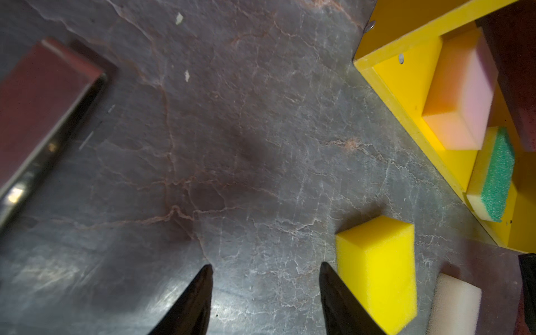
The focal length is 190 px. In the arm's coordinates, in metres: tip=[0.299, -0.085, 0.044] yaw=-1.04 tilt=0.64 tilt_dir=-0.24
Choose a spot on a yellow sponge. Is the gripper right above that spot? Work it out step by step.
Yellow sponge: at (377, 272)
Where the gripper would land: (239, 246)
Error right in the picture: about 0.103 m
Error up in the picture: about -0.029 m
Picture right, in the arm's axes = (cos(yaw), sin(yaw)) = (cos(-1.04), sin(-1.04)) = (0.506, -0.862)
Picture up, in the arm's axes = (-sin(yaw), cos(yaw)) = (0.862, 0.506)
Move = error right * picture right + error up * picture up = 0.103 * (0.506, -0.862) + (-0.029) * (0.862, 0.506) = (0.027, -0.103) m
Goal = tip + move = (0.299, -0.085) + (0.027, -0.103) = (0.326, -0.188) m
Distance to move = sqrt(0.027^2 + (-0.103)^2) = 0.106 m
Lined up (within 0.02 m)? 0.106 >= 0.02, so no
